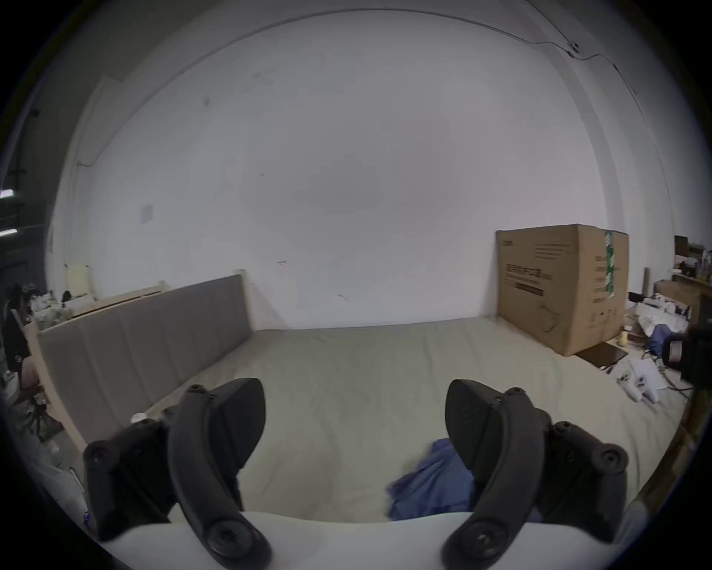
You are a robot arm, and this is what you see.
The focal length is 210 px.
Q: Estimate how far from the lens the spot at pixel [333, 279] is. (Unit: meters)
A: 1.147 meters
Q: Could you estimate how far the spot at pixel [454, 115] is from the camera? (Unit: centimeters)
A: 89.5 centimeters
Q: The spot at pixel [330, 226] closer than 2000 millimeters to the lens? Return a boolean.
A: True
